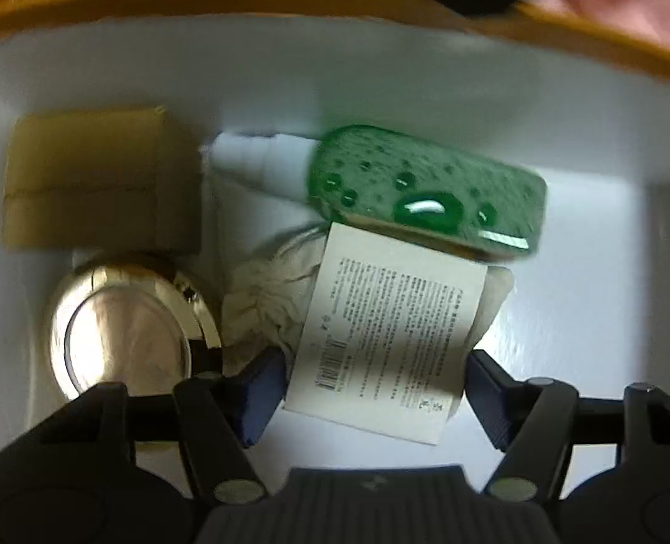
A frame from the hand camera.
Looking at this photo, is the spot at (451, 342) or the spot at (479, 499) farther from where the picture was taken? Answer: The spot at (451, 342)
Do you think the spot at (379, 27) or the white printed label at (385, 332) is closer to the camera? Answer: The spot at (379, 27)
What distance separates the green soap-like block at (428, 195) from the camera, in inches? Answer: 5.9 in
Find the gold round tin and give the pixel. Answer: (127, 326)
